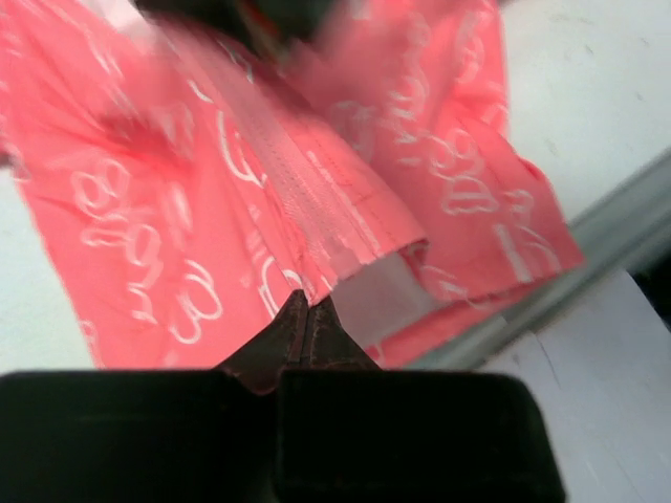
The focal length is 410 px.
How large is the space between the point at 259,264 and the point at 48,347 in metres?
0.170

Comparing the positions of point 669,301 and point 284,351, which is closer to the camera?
point 284,351

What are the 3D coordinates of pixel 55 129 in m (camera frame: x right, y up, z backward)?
(-0.186, 0.086, -0.278)

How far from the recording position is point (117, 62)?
0.895 ft

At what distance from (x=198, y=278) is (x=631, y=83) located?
1.225 feet

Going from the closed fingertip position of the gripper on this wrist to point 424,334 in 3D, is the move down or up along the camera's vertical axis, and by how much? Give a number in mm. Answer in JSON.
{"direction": "down", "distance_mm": 40}

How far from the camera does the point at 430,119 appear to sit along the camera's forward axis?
30.0 centimetres

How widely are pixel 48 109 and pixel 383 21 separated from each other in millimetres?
242

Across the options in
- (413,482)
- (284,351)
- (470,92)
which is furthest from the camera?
(470,92)

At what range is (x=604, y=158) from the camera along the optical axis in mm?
325

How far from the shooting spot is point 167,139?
270 millimetres

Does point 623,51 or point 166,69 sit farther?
point 623,51

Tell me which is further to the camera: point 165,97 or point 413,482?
point 165,97

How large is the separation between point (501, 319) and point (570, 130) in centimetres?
16.3

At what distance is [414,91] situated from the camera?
11.76 inches

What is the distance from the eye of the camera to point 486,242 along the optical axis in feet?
0.908

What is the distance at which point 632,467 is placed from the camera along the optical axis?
0.294 metres

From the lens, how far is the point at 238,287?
9.07 inches

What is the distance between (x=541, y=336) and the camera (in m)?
0.300

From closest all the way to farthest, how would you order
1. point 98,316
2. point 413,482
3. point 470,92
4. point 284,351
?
point 413,482 < point 284,351 < point 98,316 < point 470,92

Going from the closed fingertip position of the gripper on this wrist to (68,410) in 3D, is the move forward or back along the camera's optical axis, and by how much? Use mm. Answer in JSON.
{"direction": "back", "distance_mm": 117}

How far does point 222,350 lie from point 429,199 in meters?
0.167

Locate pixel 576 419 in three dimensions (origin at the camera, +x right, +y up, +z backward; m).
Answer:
(0.180, -0.119, -0.294)

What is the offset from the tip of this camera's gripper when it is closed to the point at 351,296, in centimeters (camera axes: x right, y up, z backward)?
(2.3, -1.2, -14.6)

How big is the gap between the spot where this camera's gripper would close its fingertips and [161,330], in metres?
0.136

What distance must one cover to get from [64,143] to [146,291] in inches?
4.81

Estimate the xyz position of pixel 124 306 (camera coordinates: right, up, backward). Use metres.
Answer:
(-0.124, -0.031, -0.250)
